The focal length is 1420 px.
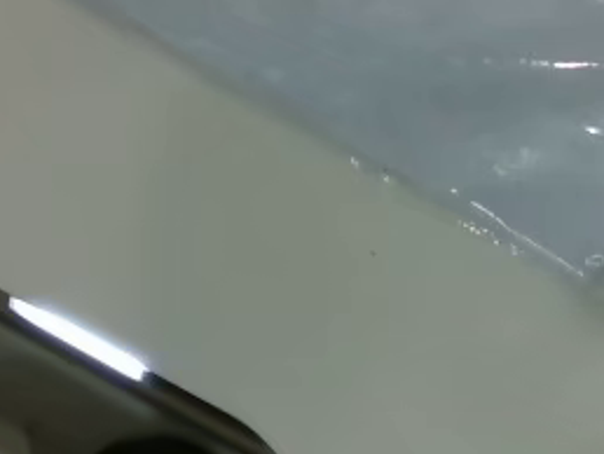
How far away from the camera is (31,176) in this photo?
0.493 metres

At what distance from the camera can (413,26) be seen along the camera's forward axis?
45.2 centimetres

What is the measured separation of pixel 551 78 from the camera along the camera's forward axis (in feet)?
1.460

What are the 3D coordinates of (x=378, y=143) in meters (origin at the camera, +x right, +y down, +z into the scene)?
(0.025, -0.027, 0.462)

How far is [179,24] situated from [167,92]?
0.91 inches

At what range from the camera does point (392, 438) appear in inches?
18.82

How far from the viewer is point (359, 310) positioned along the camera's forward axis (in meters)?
0.474

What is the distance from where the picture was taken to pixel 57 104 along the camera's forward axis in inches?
19.18

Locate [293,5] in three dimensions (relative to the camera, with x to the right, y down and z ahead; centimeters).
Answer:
(-0.3, -7.1, 46.0)

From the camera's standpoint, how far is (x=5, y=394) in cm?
101.2

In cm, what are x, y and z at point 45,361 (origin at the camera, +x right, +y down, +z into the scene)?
(-18.9, 10.0, 105.3)

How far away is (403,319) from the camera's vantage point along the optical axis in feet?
1.543

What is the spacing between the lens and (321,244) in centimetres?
47.3

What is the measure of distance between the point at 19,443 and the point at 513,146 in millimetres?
514

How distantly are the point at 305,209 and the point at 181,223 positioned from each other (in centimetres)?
4.4

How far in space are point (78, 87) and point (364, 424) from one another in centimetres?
14.9

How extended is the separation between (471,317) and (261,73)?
105 millimetres

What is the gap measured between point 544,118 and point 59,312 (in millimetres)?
181
